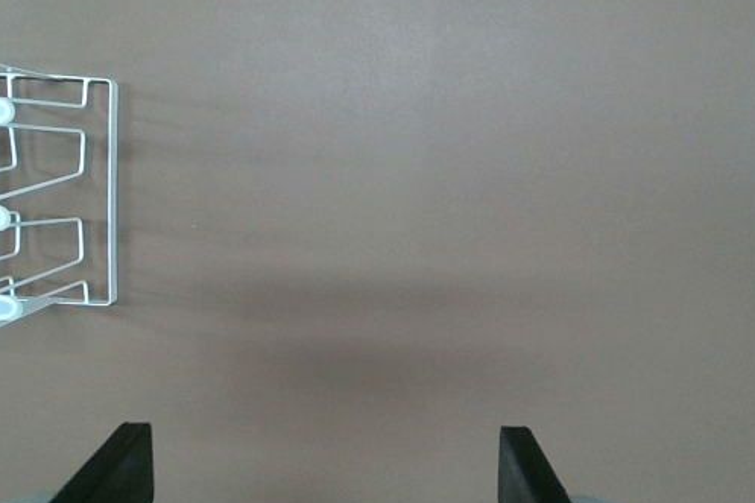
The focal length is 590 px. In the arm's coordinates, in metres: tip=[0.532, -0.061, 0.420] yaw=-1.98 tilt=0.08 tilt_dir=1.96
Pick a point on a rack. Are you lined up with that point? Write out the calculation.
Rack: pixel (5, 111)
Where the gripper would land: (378, 214)
Error right in the image ≈ -0.269 m
Error up in the image ≈ 0.102 m
Image right, in the arm's axes = (cos(yaw), sin(yaw)) = (cos(-1.98), sin(-1.98)) = (-0.398, -0.917)
Image up, in the arm's axes = (-sin(yaw), cos(yaw)) = (0.917, -0.398)
Move = error right * image right + error up * image up = -0.269 * (-0.398, -0.917) + 0.102 * (0.917, -0.398) = (0.201, 0.206) m
New position = tip + move = (0.532, -0.061) + (0.201, 0.206) = (0.733, 0.145) m
Distance to move = sqrt(0.201^2 + 0.206^2) = 0.288 m
Lined up (within 0.02 m)? 0.288 >= 0.02, so no
